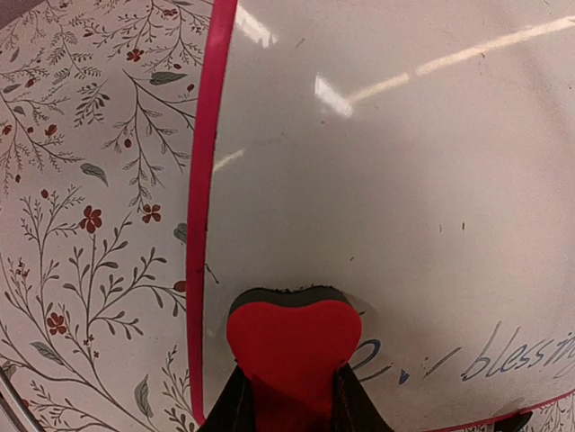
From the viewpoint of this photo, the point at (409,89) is 2.8 in away.
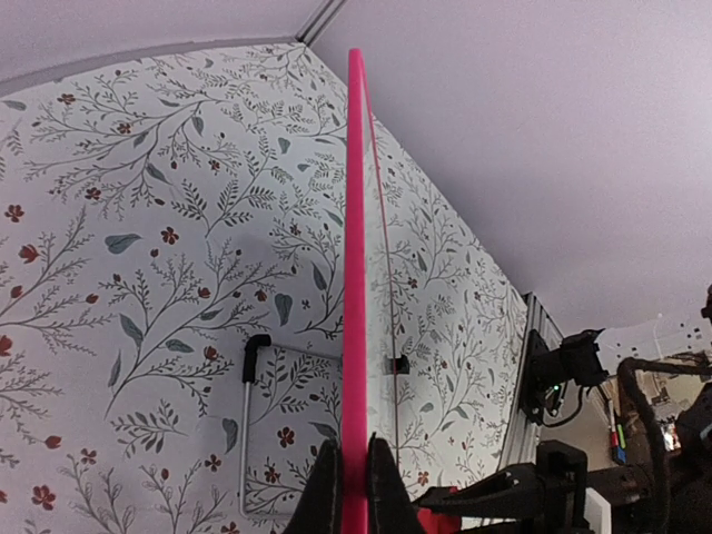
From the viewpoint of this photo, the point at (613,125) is 20.9 in away.
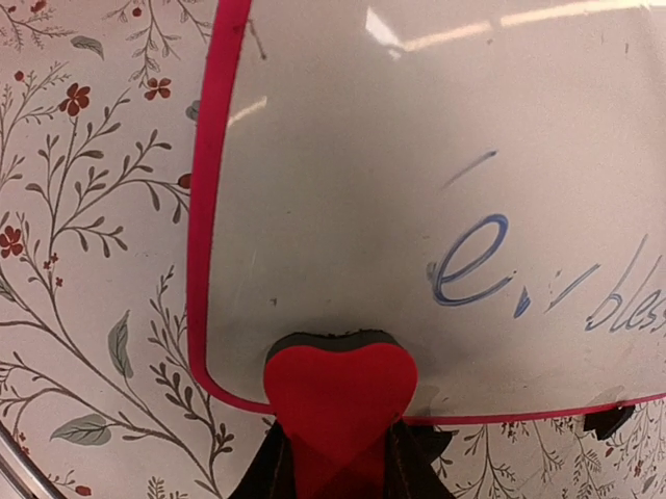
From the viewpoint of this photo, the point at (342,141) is 2.6 in away.
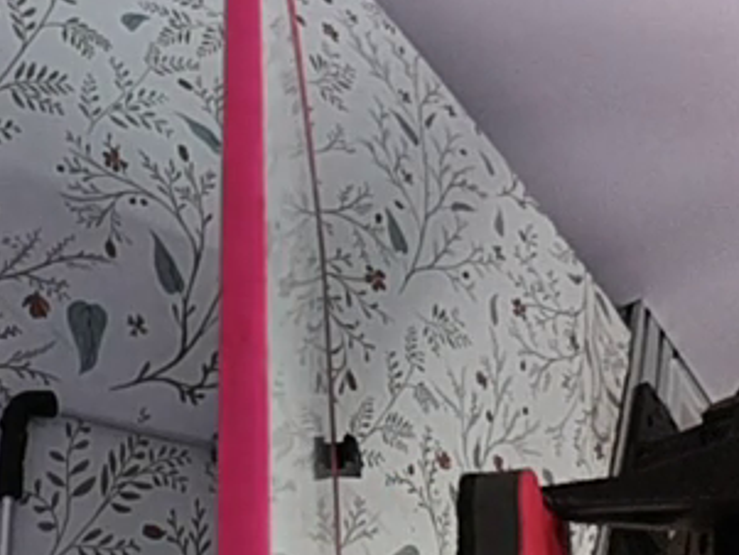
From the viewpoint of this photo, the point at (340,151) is 21.3 in away.
